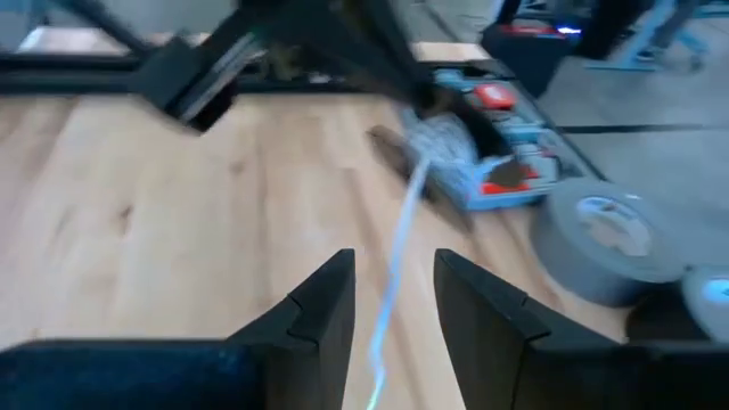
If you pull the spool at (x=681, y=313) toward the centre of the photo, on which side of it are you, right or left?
Left

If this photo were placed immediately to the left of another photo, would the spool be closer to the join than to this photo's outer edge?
Yes

